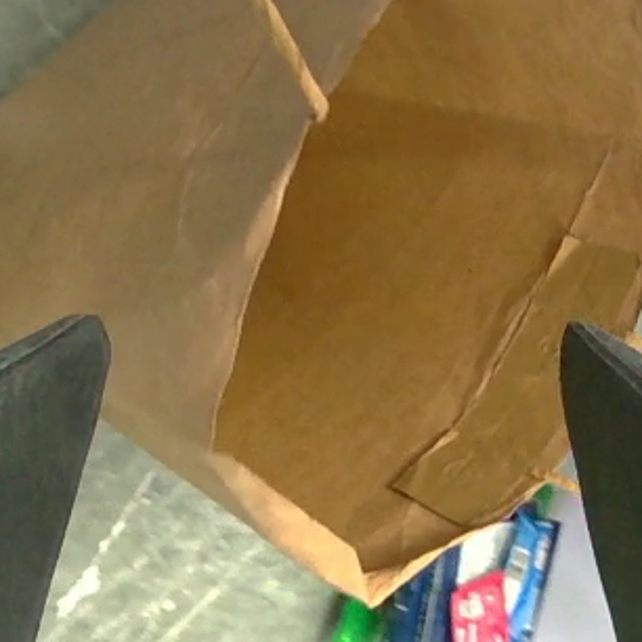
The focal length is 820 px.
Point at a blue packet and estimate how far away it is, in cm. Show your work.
Pixel: (538, 533)
Opposite edges: (509, 639), (539, 516)
Span in pixels = sqrt((539 - 509)^2 + (639 - 516)^2) = 127 px
Real span: about 11.6 cm
Depth = focal length * real span / span in pixels = 820 * 11.6 / 127 = 74.9 cm
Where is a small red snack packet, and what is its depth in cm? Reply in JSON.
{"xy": [481, 638], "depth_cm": 71.3}
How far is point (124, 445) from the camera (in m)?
0.556
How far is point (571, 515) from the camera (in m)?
1.046
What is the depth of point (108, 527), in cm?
55.9
